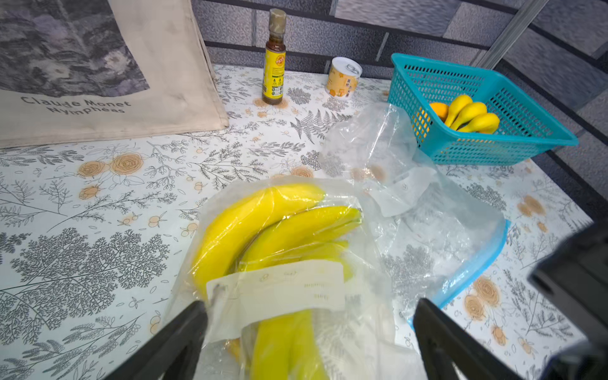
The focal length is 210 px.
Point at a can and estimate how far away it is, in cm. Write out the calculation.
Location: (345, 73)
Edges: (328, 75), (357, 81)
Span in pixels = sqrt((357 - 328)^2 + (81 - 75)^2) = 30 px
True span: about 6.8 cm
Distance = focal length * true span / span in pixels = 210 * 6.8 / 30 = 47.6 cm
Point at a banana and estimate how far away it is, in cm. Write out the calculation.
Location: (476, 108)
Edges: (454, 122), (484, 104)
Span in pixels = sqrt((484 - 454)^2 + (122 - 104)^2) = 35 px
True span: about 7.1 cm
Distance = focal length * true span / span in pixels = 210 * 7.1 / 35 = 42.6 cm
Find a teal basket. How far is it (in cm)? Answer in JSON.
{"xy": [427, 81], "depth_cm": 54.1}
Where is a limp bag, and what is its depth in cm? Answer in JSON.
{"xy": [440, 234], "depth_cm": 36.2}
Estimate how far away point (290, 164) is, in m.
0.381
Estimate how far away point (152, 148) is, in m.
0.336
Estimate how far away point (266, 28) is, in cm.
50.8
